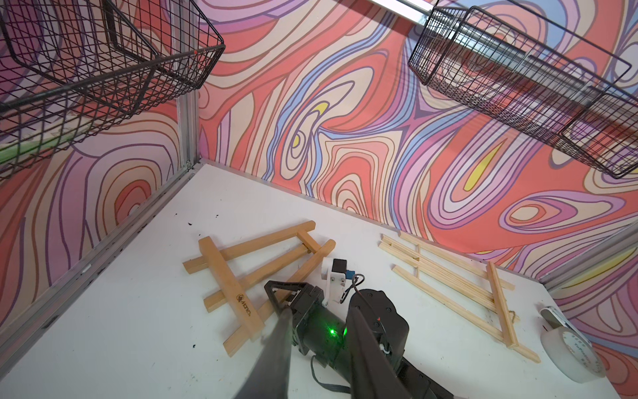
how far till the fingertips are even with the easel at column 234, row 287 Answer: roughly 19.8 centimeters
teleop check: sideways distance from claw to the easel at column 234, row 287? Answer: left 13.9 centimeters
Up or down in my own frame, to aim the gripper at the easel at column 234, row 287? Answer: down
